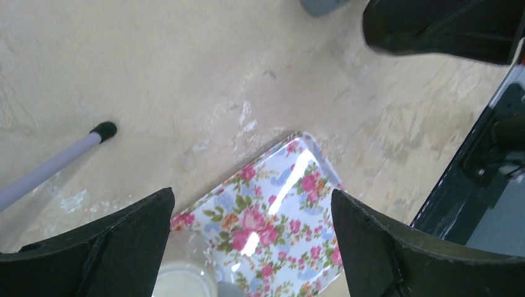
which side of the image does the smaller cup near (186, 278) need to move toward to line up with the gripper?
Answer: right
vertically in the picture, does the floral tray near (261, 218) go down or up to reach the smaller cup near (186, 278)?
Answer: down
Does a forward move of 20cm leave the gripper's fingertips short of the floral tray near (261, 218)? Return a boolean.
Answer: false
